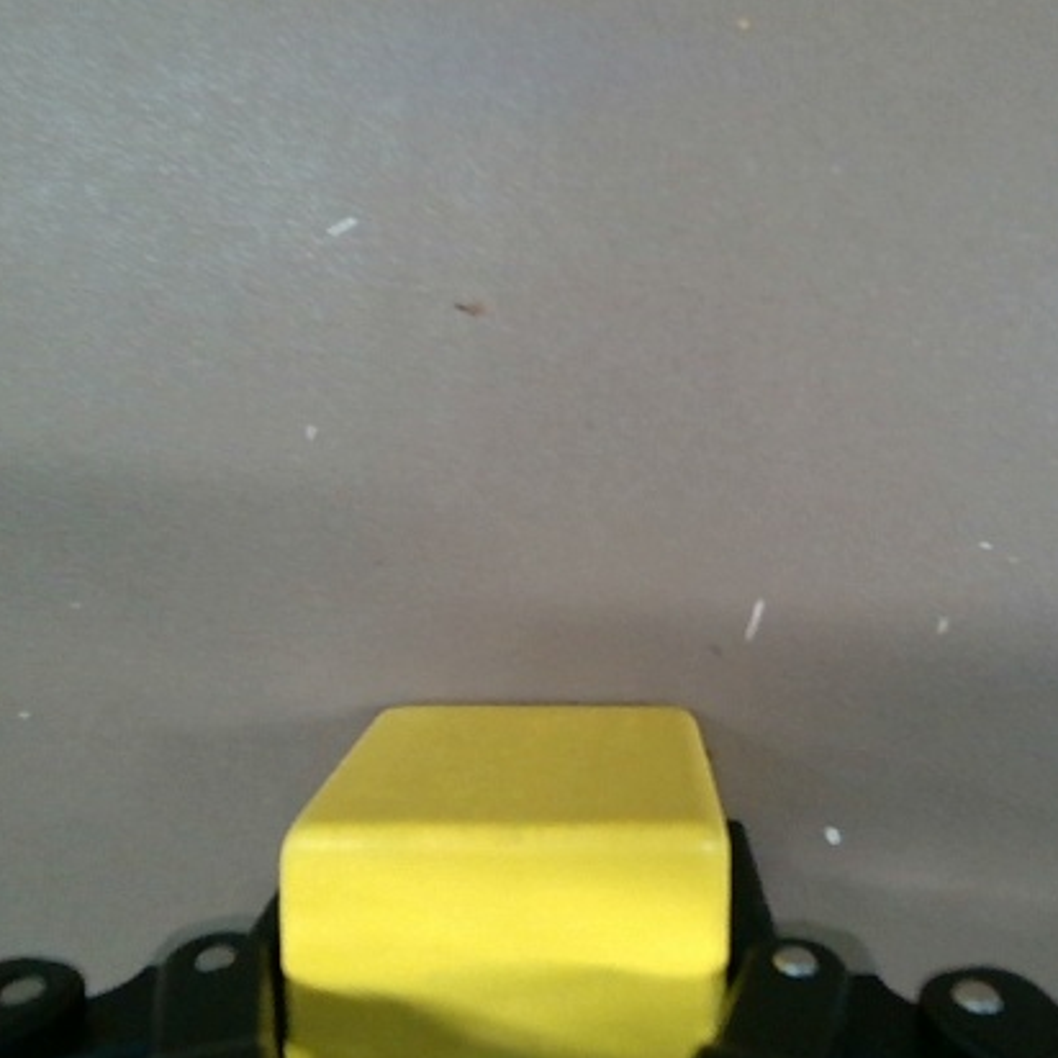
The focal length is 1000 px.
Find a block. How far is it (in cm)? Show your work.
Position in the image: (504, 876)
Endpoints: (281, 916), (725, 916)
Size in the image = 725 - 281 = 444 px
Actual size ≈ 4.9 cm
Distance = focal length * actual size / size in the image = 1000 * 4.9 / 444 = 11.0 cm
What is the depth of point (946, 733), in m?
0.154
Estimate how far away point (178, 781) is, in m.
0.160
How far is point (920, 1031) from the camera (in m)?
0.107
